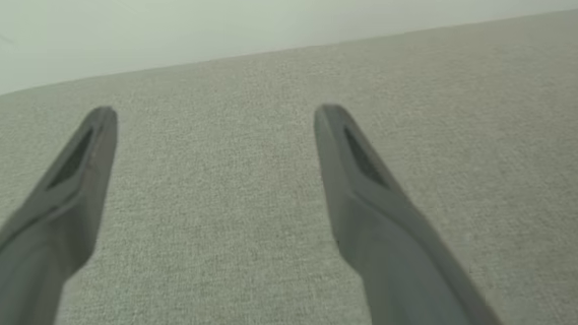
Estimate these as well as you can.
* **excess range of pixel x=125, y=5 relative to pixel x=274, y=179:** 0.311 metres.
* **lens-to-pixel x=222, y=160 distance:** 0.335 metres.
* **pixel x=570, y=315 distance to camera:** 0.242 metres.
